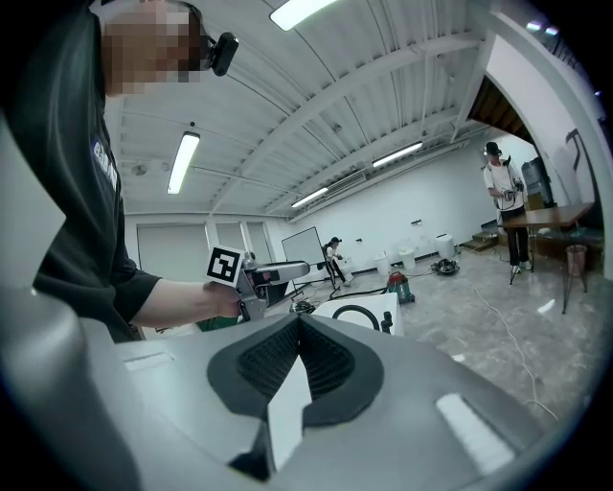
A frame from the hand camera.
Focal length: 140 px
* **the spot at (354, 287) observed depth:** 11.2 ft
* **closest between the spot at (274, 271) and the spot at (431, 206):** The spot at (274, 271)
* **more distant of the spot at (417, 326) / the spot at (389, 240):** The spot at (389, 240)
